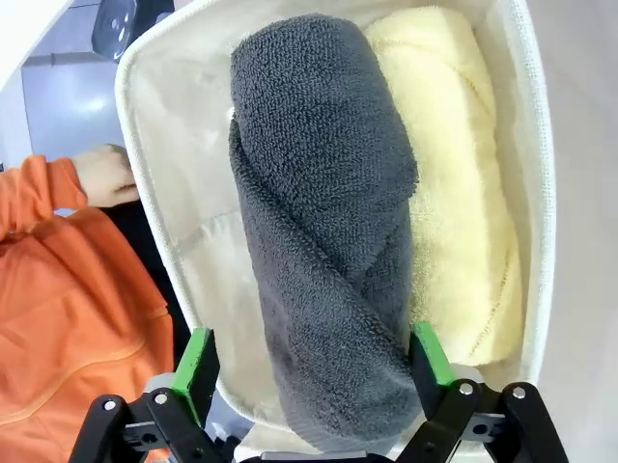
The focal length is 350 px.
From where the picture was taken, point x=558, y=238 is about 21.5 centimeters away.
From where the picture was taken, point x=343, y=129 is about 11.7 centimeters away.
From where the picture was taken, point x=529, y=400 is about 8.4 centimeters away.
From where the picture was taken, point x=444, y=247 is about 18.2 centimeters away.
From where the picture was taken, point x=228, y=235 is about 26.8 centimeters away.
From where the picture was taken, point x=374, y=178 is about 12.3 centimeters away.
